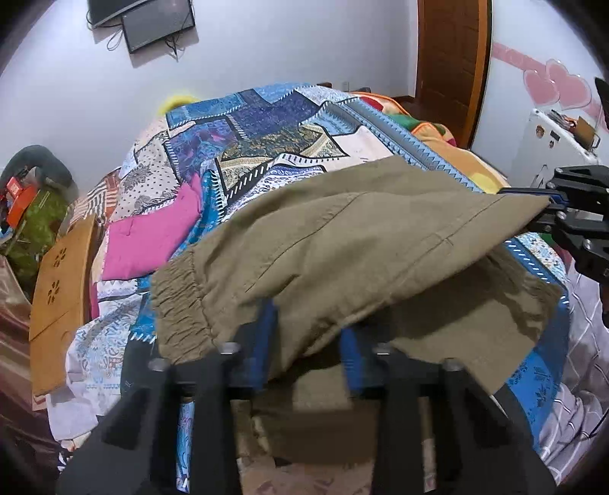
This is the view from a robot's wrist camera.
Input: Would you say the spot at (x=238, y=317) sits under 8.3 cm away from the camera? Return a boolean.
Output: False
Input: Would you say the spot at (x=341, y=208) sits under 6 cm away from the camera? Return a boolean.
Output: False
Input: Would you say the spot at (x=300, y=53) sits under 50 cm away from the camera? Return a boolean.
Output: False
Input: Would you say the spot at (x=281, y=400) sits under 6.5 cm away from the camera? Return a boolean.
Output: False
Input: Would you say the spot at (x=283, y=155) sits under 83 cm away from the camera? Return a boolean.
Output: True
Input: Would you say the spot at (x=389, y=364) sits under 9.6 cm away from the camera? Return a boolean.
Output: True
